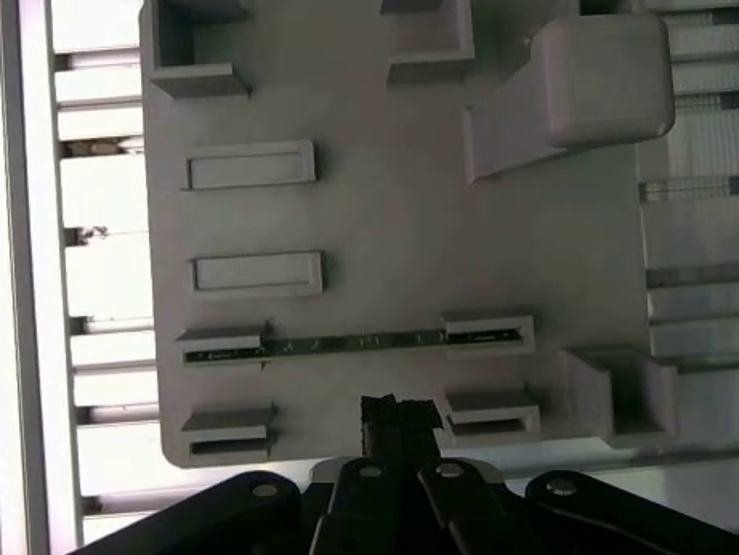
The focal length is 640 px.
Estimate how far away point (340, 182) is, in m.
0.279
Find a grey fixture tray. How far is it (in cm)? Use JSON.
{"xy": [334, 267], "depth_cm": 27.8}
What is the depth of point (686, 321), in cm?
28.7
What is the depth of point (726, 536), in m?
0.093
